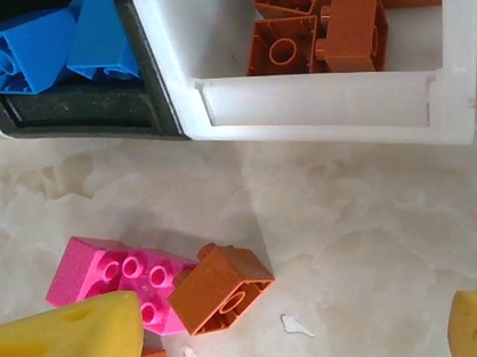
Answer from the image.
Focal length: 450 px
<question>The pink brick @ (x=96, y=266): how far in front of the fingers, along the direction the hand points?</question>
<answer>91 mm</answer>
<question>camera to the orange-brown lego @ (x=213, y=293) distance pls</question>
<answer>176 mm</answer>
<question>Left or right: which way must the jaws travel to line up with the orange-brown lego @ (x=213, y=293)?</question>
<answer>Left</answer>
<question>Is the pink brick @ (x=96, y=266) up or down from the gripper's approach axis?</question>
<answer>Down</answer>
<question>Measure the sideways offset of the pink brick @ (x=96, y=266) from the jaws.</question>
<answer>Left 90 mm</answer>
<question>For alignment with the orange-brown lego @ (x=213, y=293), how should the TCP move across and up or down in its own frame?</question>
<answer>Left 32 mm and down 57 mm</answer>
